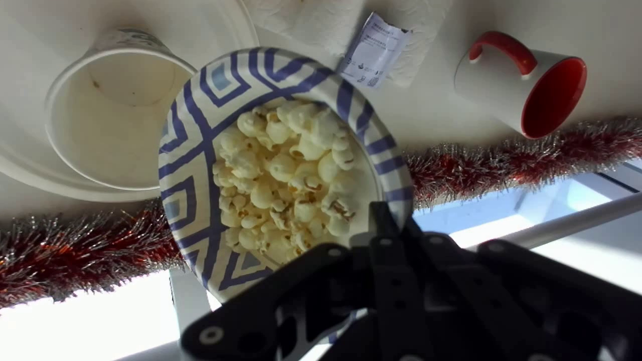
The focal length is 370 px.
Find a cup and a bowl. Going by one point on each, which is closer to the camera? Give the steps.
Cup: pixel (524, 83), depth ≈ 36.7 cm
Bowl: pixel (259, 75), depth ≈ 16.4 cm
Depths: 16.4 < 36.7
Closer to the camera: bowl
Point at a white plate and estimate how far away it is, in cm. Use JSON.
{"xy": [50, 29], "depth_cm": 26.1}
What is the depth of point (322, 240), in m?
0.190
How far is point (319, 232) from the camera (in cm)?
19.0
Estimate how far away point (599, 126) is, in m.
0.629
